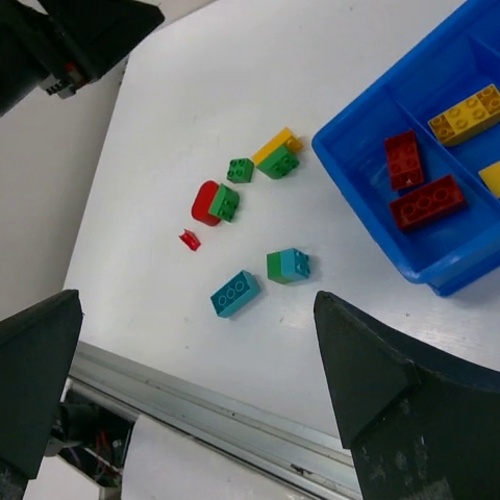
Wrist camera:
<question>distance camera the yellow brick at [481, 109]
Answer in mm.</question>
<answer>384mm</answer>
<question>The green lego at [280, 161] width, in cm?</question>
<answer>4.3cm</answer>
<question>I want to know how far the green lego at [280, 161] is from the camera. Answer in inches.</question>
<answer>21.2in</answer>
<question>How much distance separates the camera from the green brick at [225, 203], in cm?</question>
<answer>58.3cm</answer>
